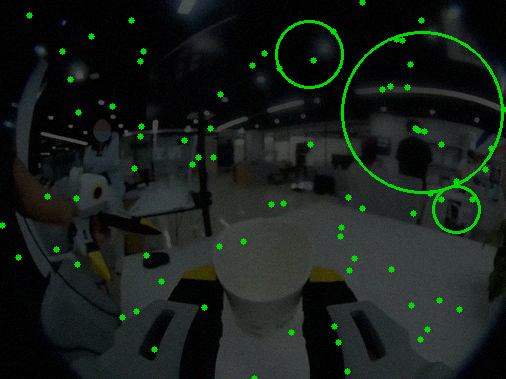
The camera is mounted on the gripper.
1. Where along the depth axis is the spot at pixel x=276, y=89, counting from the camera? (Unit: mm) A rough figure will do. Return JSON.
{"result_mm": 3561}
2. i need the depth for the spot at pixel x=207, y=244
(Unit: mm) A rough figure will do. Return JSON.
{"result_mm": 589}
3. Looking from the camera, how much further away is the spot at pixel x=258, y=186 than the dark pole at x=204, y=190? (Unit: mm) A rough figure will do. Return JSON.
{"result_mm": 4875}
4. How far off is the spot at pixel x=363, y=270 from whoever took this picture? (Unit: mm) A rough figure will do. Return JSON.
{"result_mm": 397}
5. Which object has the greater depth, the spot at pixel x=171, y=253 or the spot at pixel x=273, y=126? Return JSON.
{"result": "spot at pixel x=273, y=126"}
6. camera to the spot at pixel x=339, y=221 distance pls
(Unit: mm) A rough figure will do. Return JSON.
{"result_mm": 783}
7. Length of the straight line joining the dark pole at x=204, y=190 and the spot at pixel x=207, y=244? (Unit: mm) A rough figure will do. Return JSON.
{"result_mm": 254}
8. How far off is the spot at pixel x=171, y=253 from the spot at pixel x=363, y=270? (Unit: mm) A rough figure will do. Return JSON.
{"result_mm": 632}
